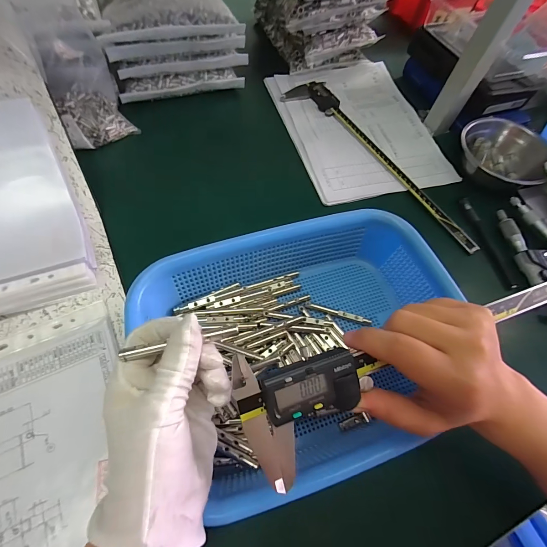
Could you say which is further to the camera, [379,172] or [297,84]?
[297,84]

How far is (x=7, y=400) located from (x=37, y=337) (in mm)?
58

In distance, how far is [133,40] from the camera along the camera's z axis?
413mm

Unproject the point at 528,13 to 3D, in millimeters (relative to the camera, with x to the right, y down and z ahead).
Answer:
(434, -442, 527)

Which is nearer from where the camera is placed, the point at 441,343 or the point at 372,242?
the point at 441,343

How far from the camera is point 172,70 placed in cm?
46.8

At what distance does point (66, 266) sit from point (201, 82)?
358 mm

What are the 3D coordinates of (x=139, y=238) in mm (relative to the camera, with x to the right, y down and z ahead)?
(-224, -58, 517)

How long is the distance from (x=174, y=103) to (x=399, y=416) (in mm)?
538

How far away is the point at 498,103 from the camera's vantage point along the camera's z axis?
45.7 cm

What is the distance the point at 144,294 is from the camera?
272 millimetres

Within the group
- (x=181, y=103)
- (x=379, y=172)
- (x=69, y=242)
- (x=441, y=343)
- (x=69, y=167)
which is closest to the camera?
(x=441, y=343)

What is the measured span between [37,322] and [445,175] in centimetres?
54.6

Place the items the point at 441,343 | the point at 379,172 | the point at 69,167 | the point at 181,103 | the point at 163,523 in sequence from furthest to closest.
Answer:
the point at 181,103
the point at 379,172
the point at 69,167
the point at 441,343
the point at 163,523

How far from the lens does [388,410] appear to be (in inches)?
7.67

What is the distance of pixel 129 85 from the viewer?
465 mm

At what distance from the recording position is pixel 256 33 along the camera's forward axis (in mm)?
624

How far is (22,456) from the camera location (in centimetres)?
25.9

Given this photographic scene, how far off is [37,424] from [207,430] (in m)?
0.18

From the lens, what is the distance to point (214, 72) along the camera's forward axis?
1.615 ft

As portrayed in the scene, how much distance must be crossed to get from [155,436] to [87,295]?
0.23m

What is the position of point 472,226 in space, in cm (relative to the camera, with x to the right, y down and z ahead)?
(26.5, -6.3, 41.1)

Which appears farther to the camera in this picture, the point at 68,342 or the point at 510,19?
the point at 510,19
